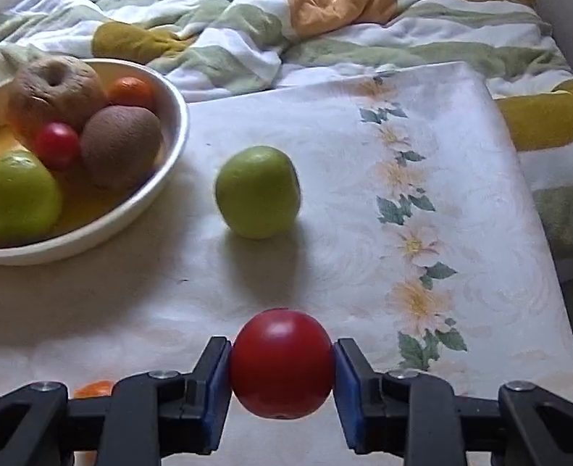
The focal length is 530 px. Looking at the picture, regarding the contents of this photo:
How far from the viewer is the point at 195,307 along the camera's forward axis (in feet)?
0.912

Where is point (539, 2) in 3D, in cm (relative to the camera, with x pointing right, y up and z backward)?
(60.1, 54.1, -109.5)

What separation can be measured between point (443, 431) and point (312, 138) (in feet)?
0.999

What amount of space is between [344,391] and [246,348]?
0.026m

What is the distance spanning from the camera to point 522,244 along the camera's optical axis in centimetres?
29.2

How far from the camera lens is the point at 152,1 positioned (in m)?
0.907

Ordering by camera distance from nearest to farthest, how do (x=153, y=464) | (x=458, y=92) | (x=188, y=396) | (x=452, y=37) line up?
(x=153, y=464), (x=188, y=396), (x=458, y=92), (x=452, y=37)

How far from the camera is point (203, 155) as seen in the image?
1.168 ft

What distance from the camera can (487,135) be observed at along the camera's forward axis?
35.3 centimetres

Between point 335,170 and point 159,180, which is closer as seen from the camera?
point 159,180

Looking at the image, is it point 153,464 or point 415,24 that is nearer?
point 153,464

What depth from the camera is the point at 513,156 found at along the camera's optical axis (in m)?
0.337

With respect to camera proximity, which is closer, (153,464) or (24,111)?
(153,464)

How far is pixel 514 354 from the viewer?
0.251 meters

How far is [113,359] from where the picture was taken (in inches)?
10.07

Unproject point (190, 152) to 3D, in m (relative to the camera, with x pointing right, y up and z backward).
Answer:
(-0.065, 0.054, -0.357)

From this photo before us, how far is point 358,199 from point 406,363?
11.2cm

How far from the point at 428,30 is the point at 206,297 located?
0.696m

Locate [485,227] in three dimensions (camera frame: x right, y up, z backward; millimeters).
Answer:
(119, 3, -307)

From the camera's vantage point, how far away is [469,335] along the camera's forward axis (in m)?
0.264

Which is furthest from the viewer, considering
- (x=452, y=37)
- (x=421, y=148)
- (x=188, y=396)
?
(x=452, y=37)

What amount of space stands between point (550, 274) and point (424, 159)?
119 millimetres

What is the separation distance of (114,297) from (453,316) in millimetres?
181
